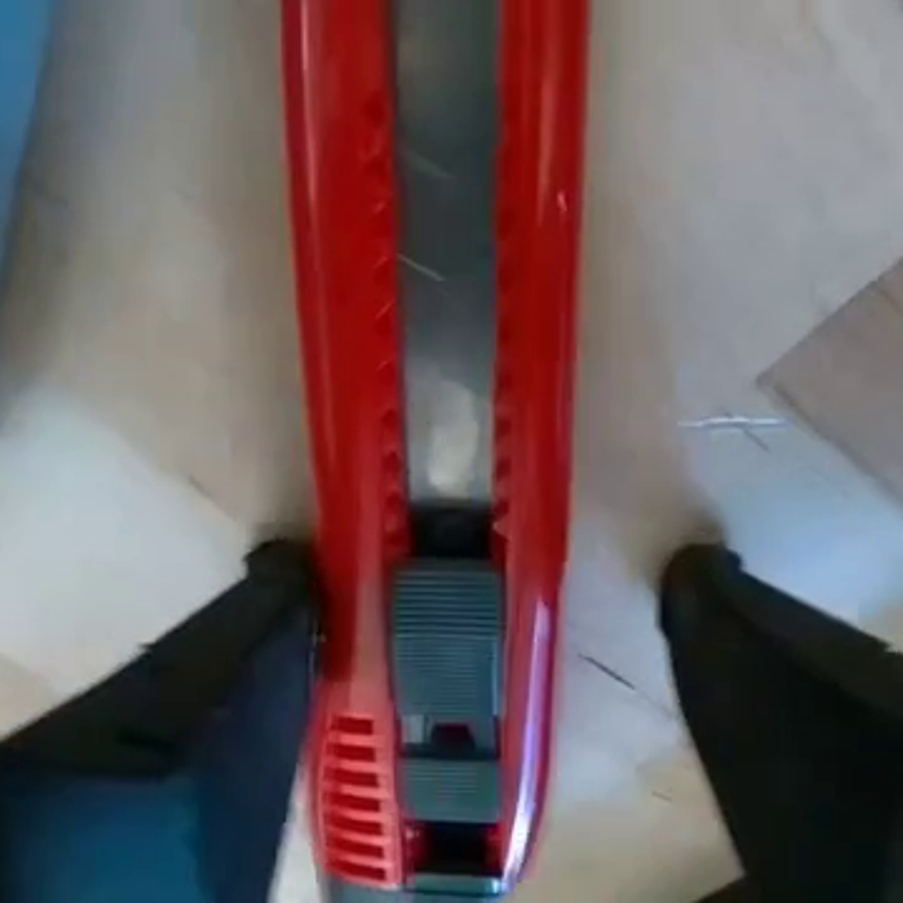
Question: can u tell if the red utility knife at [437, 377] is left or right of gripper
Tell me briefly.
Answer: Left, I think.

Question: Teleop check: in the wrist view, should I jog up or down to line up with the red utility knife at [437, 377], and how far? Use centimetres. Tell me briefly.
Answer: About 3.3 cm up.

